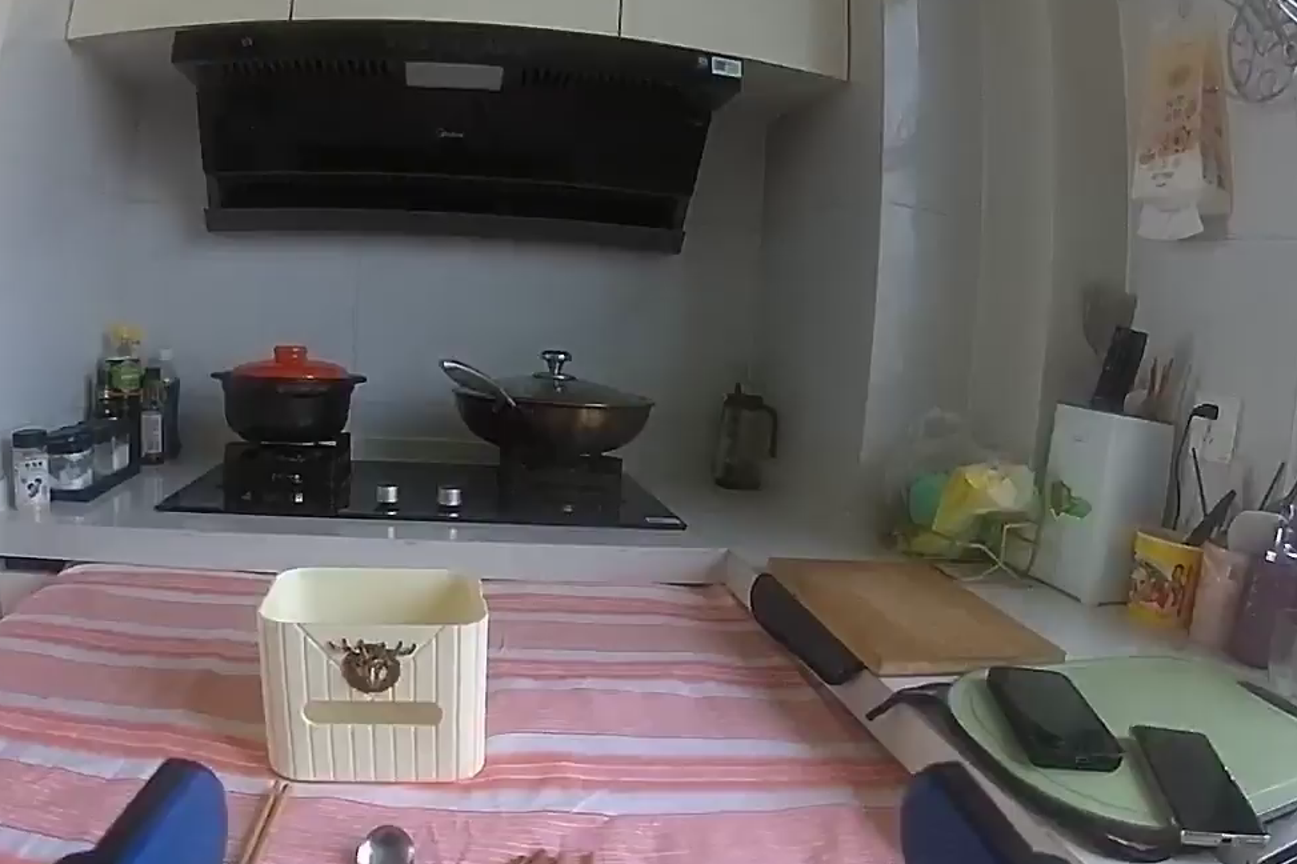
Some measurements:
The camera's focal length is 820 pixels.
| closest between the stove and the cutting board at [904, 619] | cutting board |
| width of the cream ribbed plastic utensil holder (centimeters) | 15.8 |
